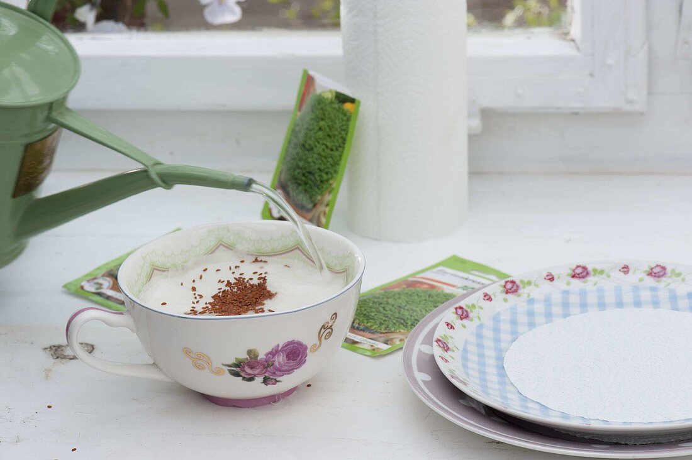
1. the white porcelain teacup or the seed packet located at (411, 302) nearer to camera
The white porcelain teacup.
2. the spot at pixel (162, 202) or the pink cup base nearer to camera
The pink cup base.
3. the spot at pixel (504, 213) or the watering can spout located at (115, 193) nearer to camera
The watering can spout located at (115, 193).
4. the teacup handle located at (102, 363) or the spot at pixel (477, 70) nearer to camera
The teacup handle located at (102, 363).
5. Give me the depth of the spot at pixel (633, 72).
83.1 cm.
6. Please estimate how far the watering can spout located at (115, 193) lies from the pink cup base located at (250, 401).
13.6 cm.
